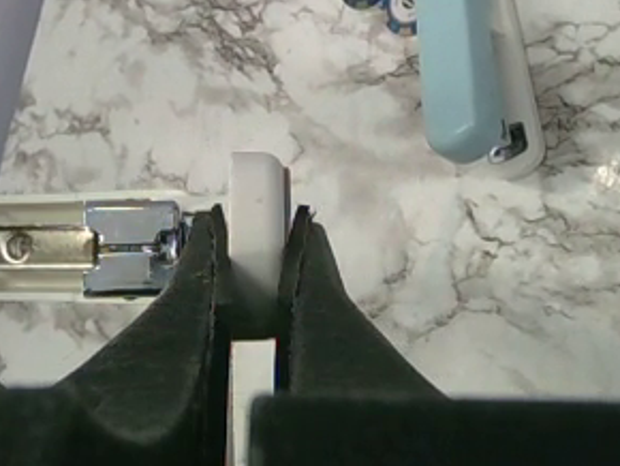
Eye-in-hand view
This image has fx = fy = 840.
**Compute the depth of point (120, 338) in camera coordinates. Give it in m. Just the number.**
0.095

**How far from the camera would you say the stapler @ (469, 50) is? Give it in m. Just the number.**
0.335

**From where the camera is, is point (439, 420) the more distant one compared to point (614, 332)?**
No

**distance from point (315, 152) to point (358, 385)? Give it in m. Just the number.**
0.385

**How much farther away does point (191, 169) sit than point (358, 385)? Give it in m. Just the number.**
0.463

